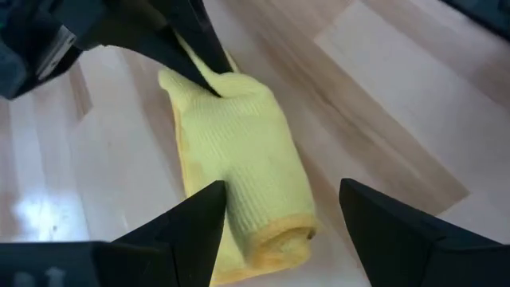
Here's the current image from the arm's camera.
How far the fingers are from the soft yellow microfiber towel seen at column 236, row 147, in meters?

0.031m

